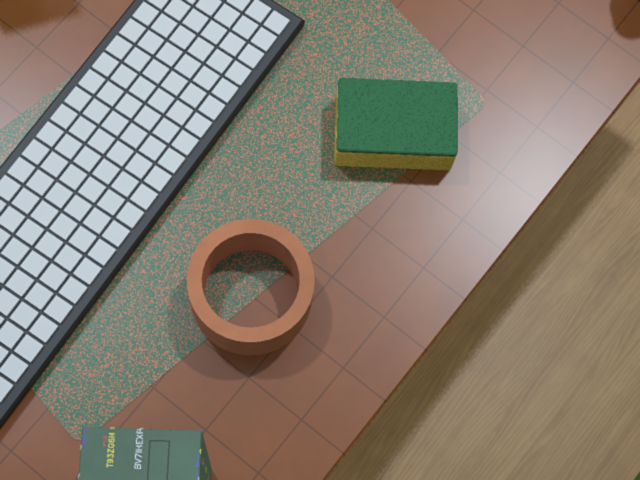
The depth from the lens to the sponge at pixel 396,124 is 42.7 inches.
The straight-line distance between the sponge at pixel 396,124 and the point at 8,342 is 14.0 inches.
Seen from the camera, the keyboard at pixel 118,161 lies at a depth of 42.9 inches.
